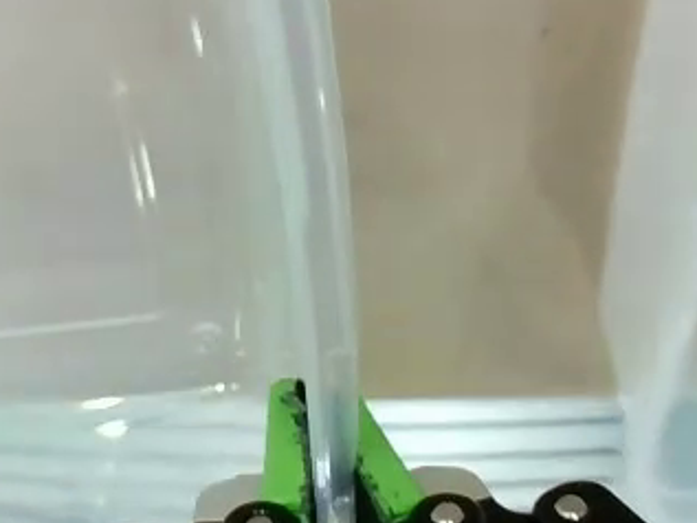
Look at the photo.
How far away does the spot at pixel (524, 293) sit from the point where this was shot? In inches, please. 11.8 in
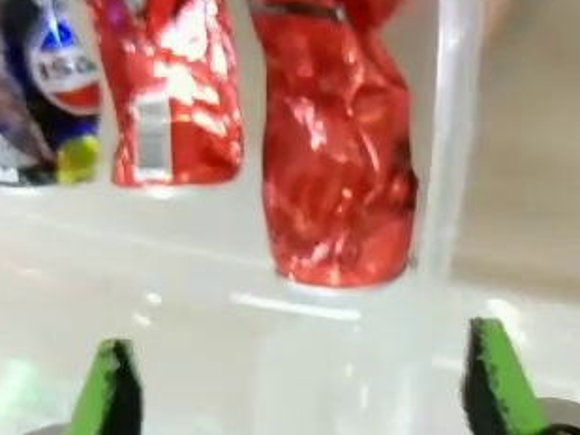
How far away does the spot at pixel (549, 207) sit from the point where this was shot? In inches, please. 15.1 in
